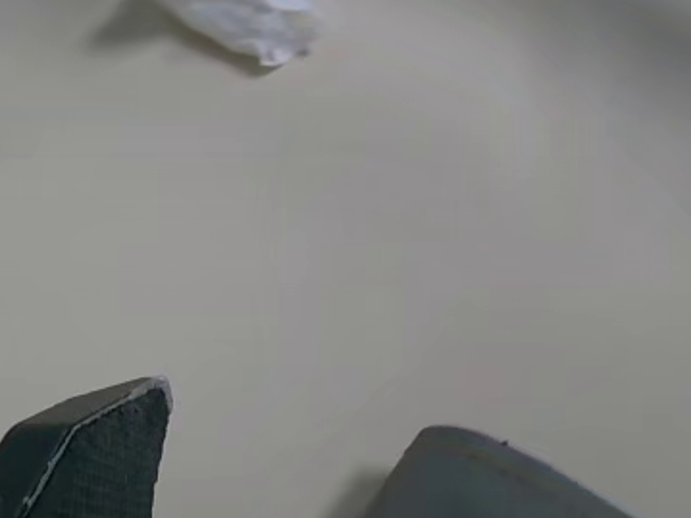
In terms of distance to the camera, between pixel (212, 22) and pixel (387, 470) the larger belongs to pixel (212, 22).
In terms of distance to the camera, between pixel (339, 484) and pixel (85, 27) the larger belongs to pixel (85, 27).
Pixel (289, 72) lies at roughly 26 centimetres from the camera.
